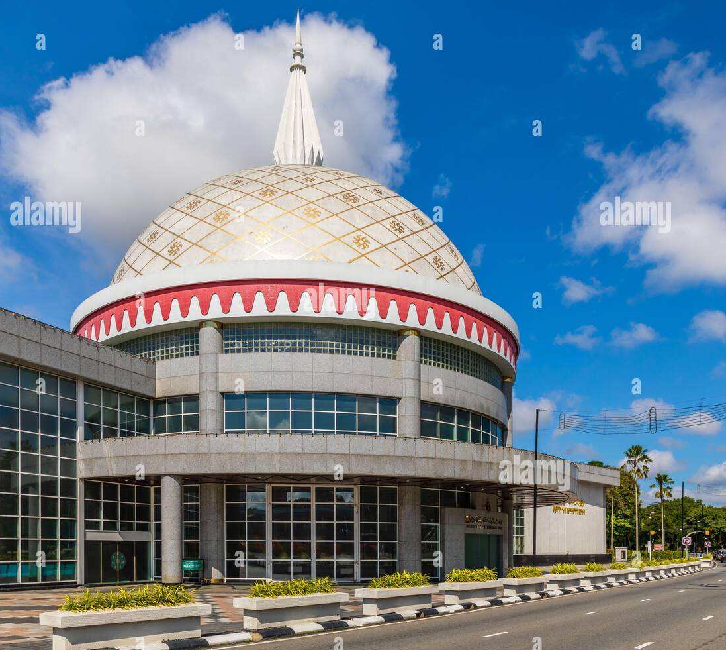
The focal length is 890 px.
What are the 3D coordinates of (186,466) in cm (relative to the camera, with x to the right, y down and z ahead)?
(-739, 592, 3712)

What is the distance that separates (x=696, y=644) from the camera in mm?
17476

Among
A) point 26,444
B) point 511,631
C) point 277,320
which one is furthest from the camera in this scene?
point 277,320

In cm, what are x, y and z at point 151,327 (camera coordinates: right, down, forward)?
(-1035, 13, 4334)

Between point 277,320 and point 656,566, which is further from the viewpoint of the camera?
point 656,566

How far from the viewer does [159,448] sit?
37.5 meters

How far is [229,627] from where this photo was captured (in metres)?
20.5

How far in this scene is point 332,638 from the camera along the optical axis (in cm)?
1894

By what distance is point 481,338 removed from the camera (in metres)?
47.6

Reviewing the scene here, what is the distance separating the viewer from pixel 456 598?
93.2 ft

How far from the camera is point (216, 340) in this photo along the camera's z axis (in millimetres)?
41703

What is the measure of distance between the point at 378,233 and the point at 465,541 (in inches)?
659

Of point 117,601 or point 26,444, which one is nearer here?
point 117,601

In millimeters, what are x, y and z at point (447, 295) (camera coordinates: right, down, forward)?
(4259, -1466, 44890)

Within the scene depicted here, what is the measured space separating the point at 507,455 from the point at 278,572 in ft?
40.2

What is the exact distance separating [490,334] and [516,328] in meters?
4.87

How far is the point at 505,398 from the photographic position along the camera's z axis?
53966mm

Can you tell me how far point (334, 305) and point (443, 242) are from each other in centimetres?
1273

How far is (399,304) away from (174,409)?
12069mm

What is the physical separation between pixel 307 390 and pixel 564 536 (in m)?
38.6

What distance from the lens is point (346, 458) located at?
123 ft

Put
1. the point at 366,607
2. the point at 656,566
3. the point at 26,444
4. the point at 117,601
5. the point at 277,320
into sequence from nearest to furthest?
1. the point at 117,601
2. the point at 366,607
3. the point at 26,444
4. the point at 277,320
5. the point at 656,566

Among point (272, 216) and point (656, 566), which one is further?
point (656, 566)
